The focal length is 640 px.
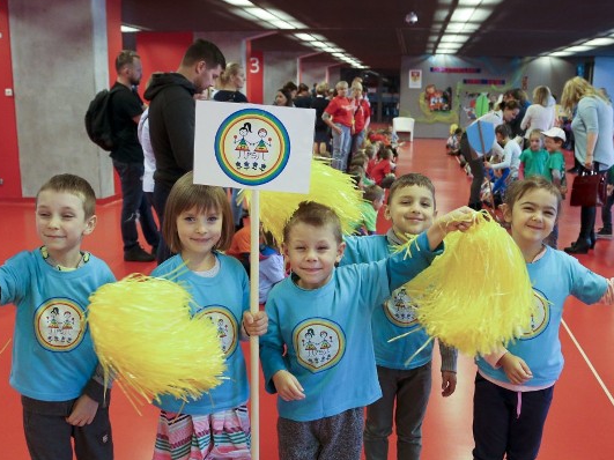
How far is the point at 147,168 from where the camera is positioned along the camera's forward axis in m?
4.92

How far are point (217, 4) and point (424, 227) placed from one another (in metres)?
9.05

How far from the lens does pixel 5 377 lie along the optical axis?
3.34 metres

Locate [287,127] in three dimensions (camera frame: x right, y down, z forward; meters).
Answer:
(-0.06, -0.29, 1.83)

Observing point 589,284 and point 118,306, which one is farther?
point 589,284

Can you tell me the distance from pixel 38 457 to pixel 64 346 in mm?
347

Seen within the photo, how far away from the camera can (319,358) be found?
5.88 feet

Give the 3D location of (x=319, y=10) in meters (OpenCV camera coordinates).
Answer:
(0.22, -3.71, 11.05)

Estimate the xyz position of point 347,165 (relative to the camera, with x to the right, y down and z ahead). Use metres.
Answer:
(0.55, -0.87, 8.76)

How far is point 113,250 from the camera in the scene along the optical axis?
5997mm

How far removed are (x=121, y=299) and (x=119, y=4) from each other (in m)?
7.71

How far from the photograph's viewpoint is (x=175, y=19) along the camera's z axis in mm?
12072

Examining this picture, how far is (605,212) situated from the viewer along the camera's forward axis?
273 inches

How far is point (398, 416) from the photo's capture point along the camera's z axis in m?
2.23

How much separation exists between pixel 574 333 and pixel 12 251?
4.77 metres

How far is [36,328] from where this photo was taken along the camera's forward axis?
175cm

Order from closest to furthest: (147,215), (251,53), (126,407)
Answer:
(126,407), (147,215), (251,53)

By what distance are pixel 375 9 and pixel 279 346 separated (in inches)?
395

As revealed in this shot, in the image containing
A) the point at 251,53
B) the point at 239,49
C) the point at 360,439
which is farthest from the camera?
the point at 251,53

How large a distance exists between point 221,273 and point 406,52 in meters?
21.1

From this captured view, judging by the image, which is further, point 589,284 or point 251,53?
point 251,53

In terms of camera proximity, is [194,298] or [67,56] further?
[67,56]

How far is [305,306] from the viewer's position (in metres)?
1.79
